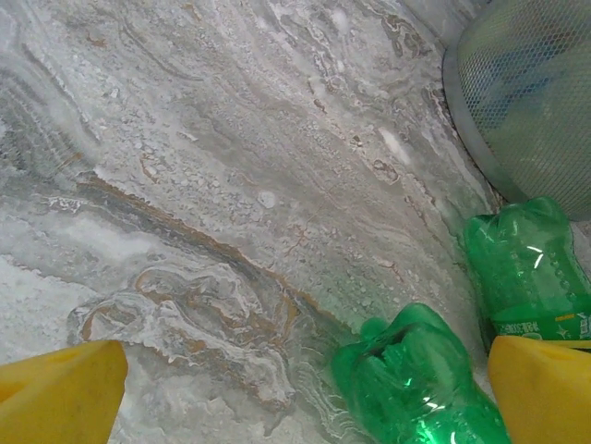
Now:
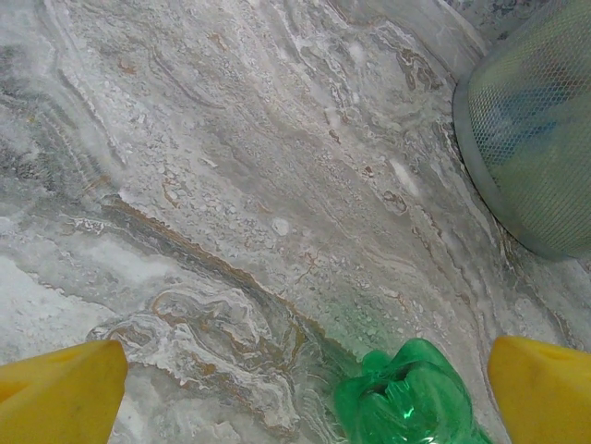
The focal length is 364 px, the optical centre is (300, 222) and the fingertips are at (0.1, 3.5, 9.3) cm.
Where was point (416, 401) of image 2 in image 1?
[414, 363]
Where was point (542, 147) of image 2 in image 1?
[535, 105]
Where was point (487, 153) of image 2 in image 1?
[479, 117]
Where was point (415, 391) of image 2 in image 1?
[413, 353]
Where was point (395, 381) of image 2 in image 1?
[392, 344]
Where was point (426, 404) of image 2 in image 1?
[424, 365]
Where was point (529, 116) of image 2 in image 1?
[521, 74]
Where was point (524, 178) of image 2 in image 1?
[518, 140]
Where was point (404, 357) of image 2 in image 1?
[401, 321]
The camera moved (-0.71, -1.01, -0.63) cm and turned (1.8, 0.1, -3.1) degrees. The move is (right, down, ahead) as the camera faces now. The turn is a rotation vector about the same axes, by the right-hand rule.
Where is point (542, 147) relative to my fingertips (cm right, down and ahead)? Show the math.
Match in image 1: (535, 105)
Lens distortion: small
With the camera's turn undone = (535, 105) rotated by (-1.8, -0.1, 3.1) degrees = (538, 130)
Disparity in y = 130 - 147 = -17 px
Pixels from centre = 130 - 222 = -92 px
Depth = (focal length * move down - pixels from centre * move ahead) / disparity = (364 * (-1.01) - (-92) * (-0.63)) / (-17) = (-367.64 - 57.96) / (-17) = -425.6 / (-17) = 25.0 cm
Right of the camera: about 16.9 cm
Down from the camera: about -5.2 cm
Offset = (right, down, depth) - fingertips = (16.9, -5.2, 25.0) - (0.1, 3.5, 9.3) = (16.8, -8.7, 15.7) cm
Between the fingers? no
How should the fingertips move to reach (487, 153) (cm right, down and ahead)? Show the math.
Match in image 1: (479, 117)
Lens distortion: small
With the camera's turn undone = (479, 117) rotated by (-1.8, -0.1, 3.1) degrees = (482, 139)
Disparity in y = 139 - 153 = -14 px
Pixels from centre = 139 - 222 = -83 px
Depth = (focal length * move down - pixels from centre * move ahead) / disparity = (364 * (-1.01) - (-83) * (-0.63)) / (-14) = (-367.64 - 52.29) / (-14) = -419.93 / (-14) = 30.0 cm
Right of the camera: about 15.6 cm
Down from the camera: about -5.8 cm
Offset = (right, down, depth) - fingertips = (15.6, -5.8, 30.0) - (0.1, 3.5, 9.3) = (15.5, -9.3, 20.7) cm
Between the fingers? no
